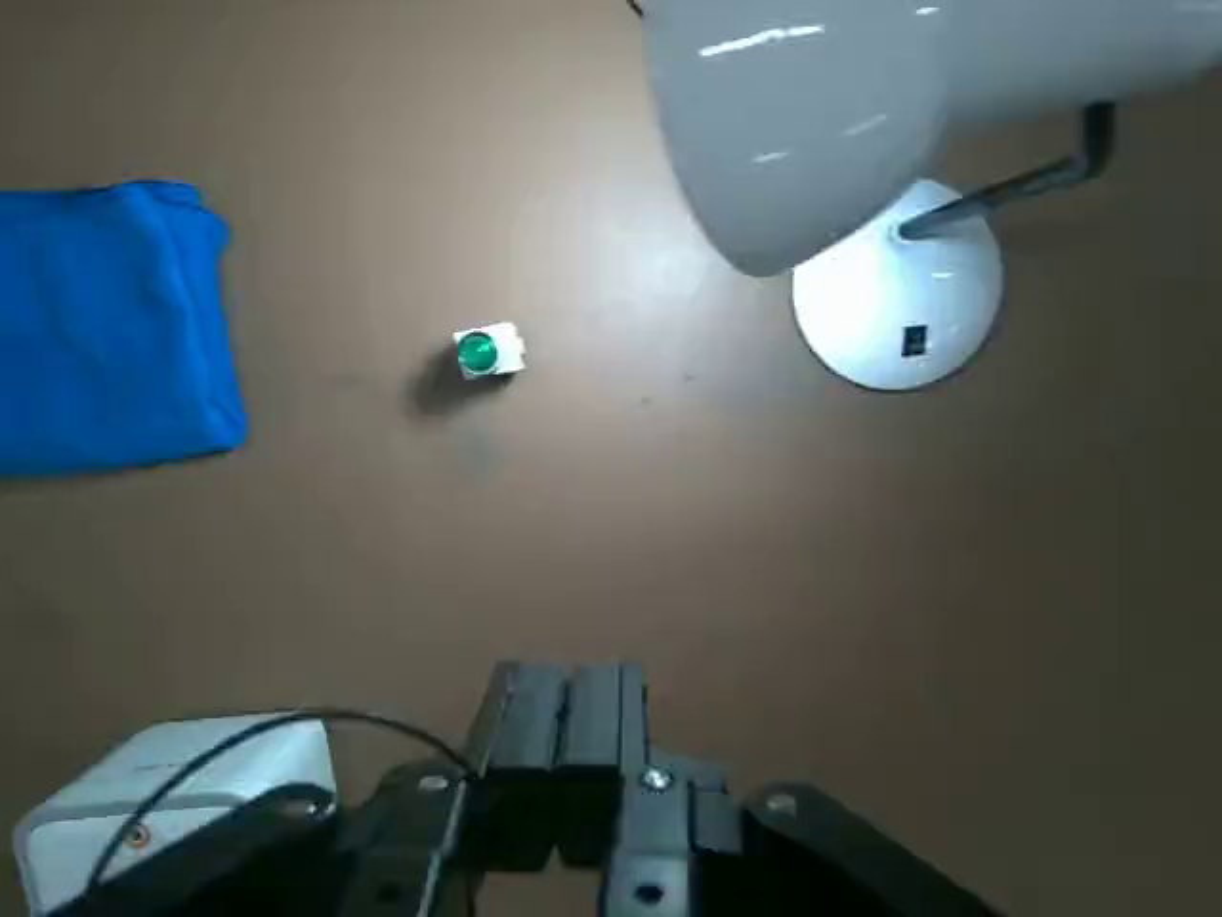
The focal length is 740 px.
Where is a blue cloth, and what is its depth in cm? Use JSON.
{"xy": [117, 362], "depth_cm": 47.8}
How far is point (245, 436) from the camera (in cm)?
50.9
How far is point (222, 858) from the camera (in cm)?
8.3
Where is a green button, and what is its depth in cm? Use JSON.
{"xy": [478, 348], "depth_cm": 43.0}
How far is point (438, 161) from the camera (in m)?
0.485
